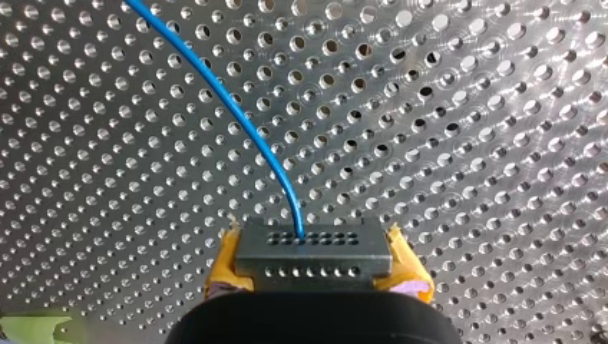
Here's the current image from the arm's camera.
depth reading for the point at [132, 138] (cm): 32
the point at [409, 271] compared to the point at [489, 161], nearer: point at [409, 271]
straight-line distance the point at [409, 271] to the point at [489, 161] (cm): 18
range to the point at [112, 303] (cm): 40
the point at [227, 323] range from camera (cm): 8
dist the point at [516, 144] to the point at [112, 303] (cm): 36
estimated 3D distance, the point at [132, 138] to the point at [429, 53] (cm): 21
